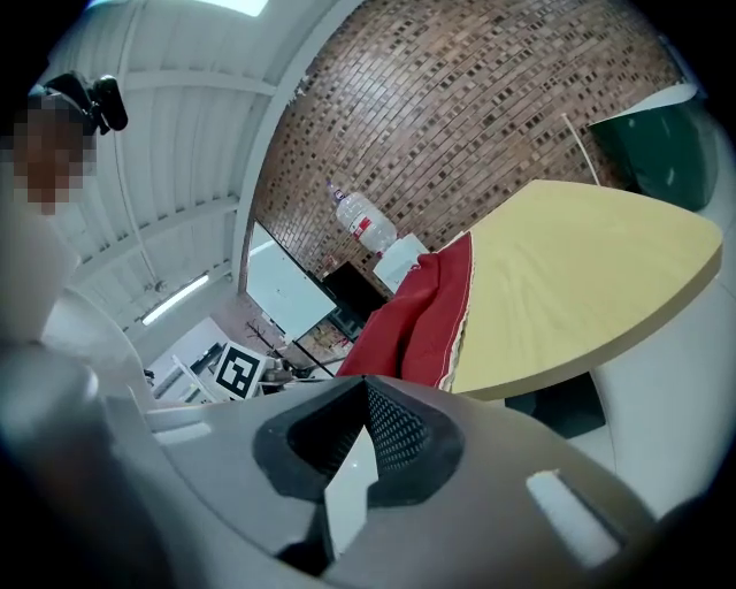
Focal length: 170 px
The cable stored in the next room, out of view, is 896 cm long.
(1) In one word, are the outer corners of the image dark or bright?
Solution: Dark
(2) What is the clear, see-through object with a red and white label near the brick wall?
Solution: A large plastic bottle
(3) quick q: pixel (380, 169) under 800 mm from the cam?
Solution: No
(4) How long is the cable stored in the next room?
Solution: The cable is 896 cm long.
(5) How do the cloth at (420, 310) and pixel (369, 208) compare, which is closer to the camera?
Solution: The cloth at (420, 310)
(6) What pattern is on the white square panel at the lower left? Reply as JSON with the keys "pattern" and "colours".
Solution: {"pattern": "blocky square marker", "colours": ["black", "white"]}
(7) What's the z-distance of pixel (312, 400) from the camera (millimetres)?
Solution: Approximately 75 mm
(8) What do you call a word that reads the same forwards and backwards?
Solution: A palindrome
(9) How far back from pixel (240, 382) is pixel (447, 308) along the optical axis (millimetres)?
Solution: Approximately 115 mm
